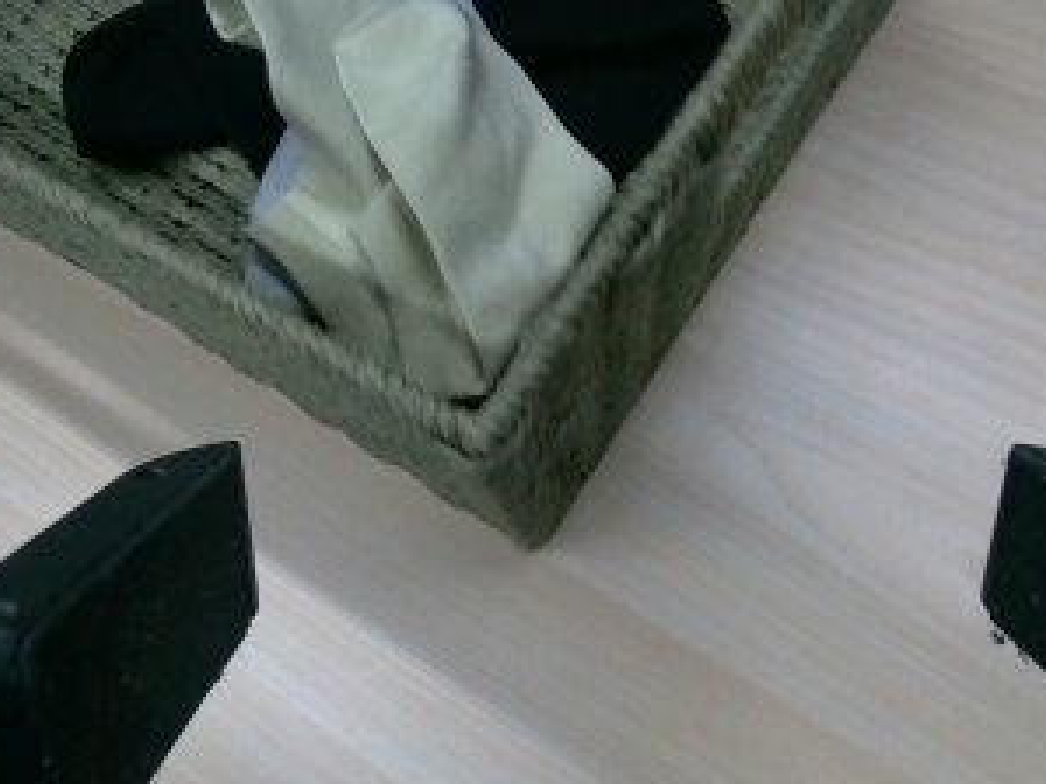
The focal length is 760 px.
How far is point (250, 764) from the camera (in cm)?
23.3
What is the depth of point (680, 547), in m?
0.238
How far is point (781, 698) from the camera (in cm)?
22.3
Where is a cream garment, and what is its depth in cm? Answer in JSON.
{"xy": [425, 229], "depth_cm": 22.4}
